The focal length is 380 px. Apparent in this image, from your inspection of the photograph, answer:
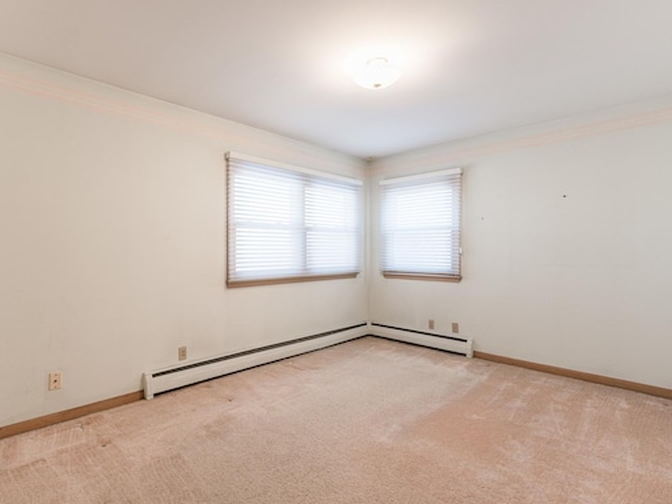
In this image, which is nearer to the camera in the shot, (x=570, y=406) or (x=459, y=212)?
(x=570, y=406)

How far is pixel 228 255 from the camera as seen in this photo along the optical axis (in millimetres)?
3593

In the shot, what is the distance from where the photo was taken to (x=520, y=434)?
8.32 ft

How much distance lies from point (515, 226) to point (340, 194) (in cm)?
202

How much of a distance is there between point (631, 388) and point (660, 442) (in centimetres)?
103

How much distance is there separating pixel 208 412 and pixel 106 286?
122 centimetres

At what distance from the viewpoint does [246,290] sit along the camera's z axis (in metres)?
3.78

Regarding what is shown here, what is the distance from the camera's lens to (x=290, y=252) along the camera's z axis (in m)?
4.22

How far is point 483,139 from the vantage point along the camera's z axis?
4.22m

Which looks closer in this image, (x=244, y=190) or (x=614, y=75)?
(x=614, y=75)

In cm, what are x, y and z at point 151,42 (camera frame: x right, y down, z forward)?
(-111, -126, 225)

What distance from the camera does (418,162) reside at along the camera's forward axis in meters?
4.77

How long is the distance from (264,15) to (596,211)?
3206 millimetres

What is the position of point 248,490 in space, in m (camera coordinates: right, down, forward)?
(-0.44, 1.19, 1.86)

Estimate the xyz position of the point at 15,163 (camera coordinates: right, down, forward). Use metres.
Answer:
(-2.07, -0.57, 2.35)

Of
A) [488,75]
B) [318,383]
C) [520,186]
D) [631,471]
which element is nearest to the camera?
[631,471]

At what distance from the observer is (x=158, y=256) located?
3.08 metres

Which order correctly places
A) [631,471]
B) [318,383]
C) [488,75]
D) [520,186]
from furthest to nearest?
[520,186] → [318,383] → [488,75] → [631,471]

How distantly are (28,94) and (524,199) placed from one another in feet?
13.8

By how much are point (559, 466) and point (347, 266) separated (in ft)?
10.4

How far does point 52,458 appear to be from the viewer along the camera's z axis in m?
2.07

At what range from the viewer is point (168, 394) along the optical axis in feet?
9.96

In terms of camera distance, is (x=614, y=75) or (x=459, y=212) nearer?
(x=614, y=75)
